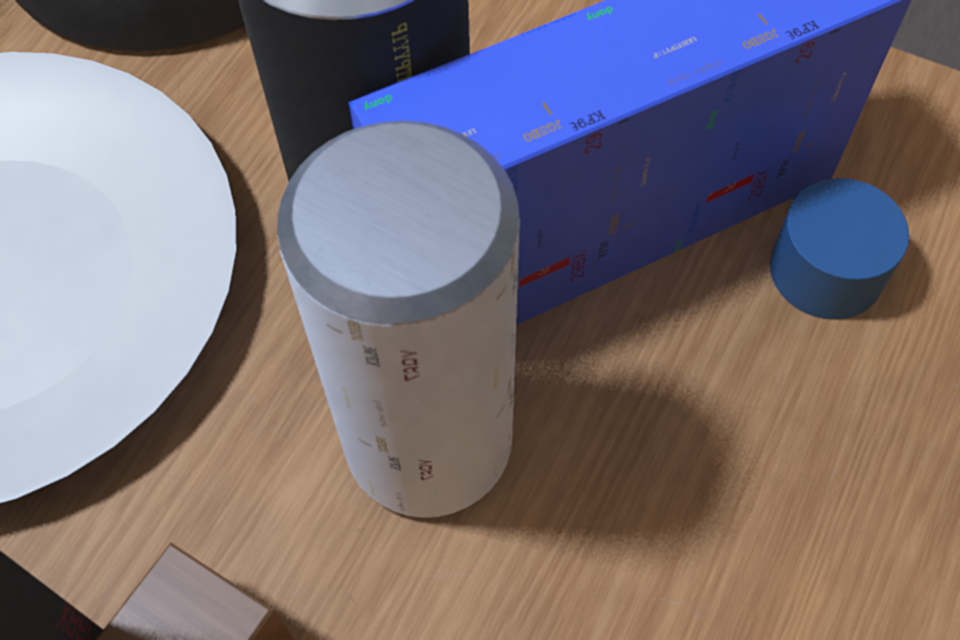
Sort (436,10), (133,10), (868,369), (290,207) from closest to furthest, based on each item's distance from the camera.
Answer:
(290,207) < (436,10) < (868,369) < (133,10)

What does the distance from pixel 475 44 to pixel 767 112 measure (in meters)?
0.140

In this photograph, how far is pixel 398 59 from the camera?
0.310 meters

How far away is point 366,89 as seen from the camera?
31.7cm

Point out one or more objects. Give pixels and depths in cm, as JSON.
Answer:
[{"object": "box", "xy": [652, 123], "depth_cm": 31.5}]

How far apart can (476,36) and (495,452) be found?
18.9cm

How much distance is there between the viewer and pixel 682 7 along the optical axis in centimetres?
32.4

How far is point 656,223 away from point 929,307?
100 millimetres

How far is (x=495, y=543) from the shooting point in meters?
0.346

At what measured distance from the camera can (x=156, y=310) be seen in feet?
1.226

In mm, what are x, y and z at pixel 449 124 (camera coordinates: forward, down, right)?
(305, -53, -8)

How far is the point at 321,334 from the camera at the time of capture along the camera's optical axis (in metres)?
0.254

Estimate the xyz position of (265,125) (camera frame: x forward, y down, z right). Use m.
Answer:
(0.423, -0.073, -0.080)

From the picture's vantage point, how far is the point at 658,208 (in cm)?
36.0

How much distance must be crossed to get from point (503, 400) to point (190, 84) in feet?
0.682

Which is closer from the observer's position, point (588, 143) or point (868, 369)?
point (588, 143)

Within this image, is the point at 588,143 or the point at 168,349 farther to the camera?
the point at 168,349

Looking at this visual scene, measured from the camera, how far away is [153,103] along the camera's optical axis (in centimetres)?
40.6
